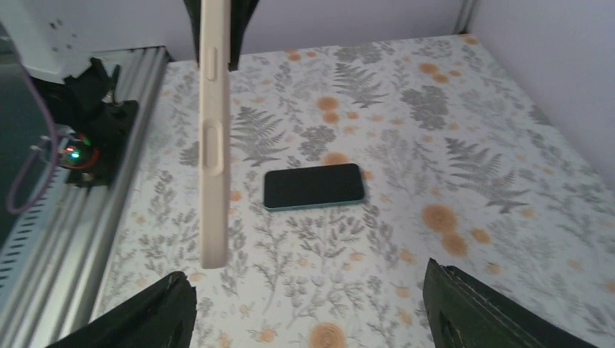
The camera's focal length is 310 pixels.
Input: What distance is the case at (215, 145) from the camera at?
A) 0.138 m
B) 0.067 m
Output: A
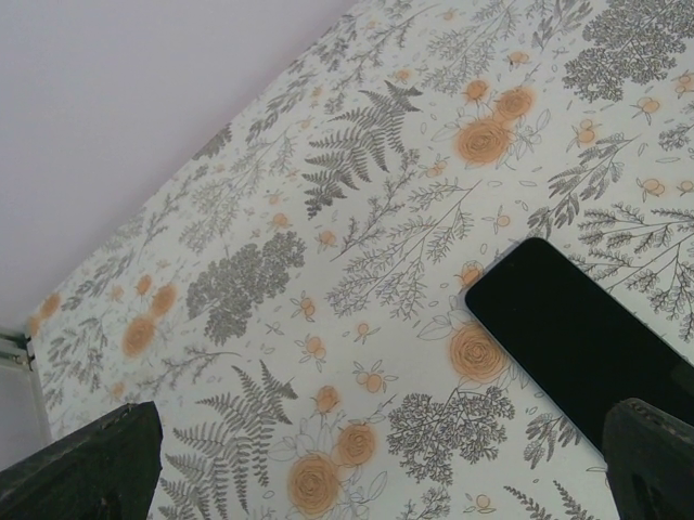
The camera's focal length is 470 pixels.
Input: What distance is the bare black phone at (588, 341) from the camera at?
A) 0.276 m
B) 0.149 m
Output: A
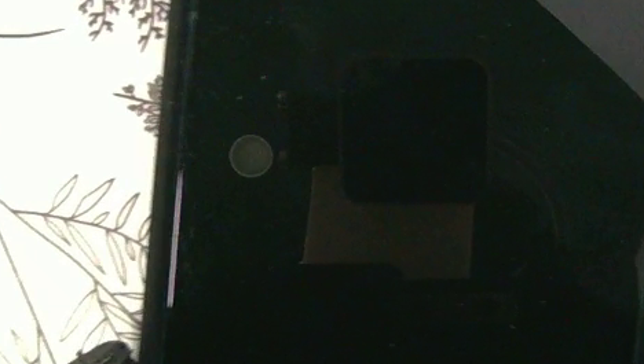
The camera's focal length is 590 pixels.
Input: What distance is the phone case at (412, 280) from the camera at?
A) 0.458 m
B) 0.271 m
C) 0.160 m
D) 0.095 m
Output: D
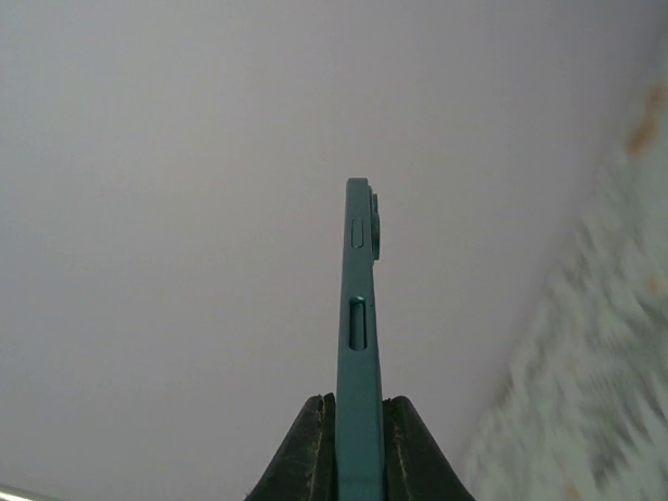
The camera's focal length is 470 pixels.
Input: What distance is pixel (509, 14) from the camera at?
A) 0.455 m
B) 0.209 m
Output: A
